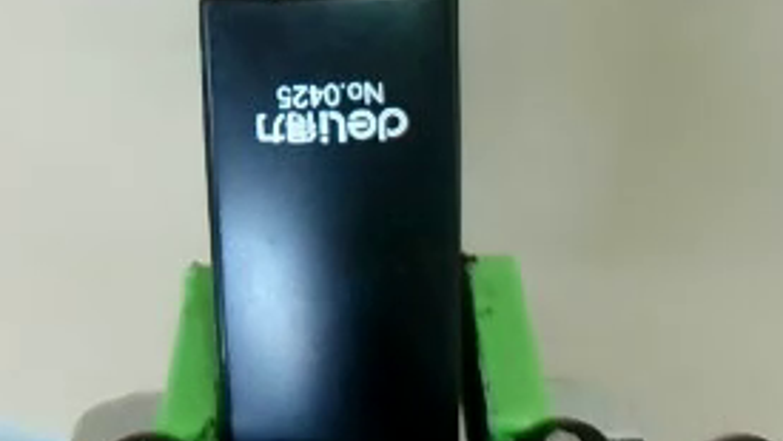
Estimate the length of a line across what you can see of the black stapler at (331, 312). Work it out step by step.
True size ≈ 2.8 cm
Opposite edges: (214, 315), (459, 310)
Size in pixels = sqrt((459 - 214)^2 + (315 - 310)^2) = 245 px
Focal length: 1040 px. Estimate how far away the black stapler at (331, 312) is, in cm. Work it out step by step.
Distance from the camera = focal length * true size / size in pixels = 1040 * 2.8 / 245 = 11.9 cm
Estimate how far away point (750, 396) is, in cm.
32.1
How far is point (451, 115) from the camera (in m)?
0.114
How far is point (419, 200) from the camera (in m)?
0.114
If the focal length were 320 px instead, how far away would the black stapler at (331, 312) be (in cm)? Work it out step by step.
Distance from the camera = focal length * true size / size in pixels = 320 * 2.8 / 245 = 3.7 cm
